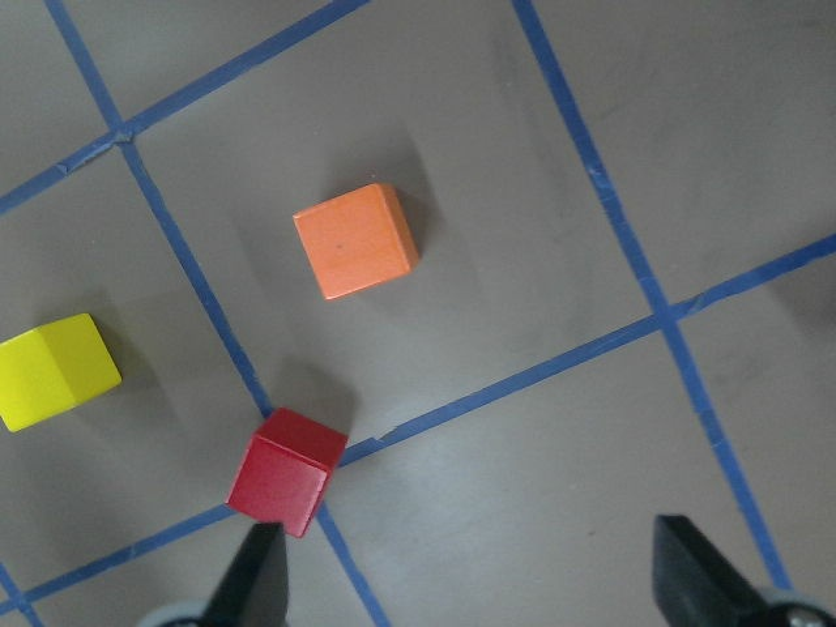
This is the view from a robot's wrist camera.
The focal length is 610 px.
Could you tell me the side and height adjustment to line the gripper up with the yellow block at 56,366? 219mm left, 7mm up
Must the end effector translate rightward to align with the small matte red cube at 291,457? no
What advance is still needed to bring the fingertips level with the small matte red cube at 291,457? 175mm
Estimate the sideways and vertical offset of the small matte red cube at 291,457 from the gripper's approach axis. 84mm left, 42mm down
